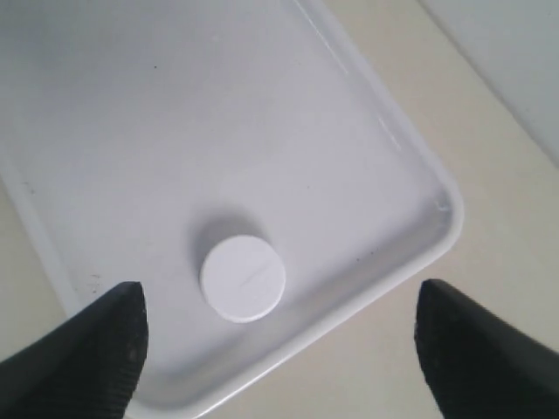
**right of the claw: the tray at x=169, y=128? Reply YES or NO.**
NO

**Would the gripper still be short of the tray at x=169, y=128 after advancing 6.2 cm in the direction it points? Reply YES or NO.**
YES

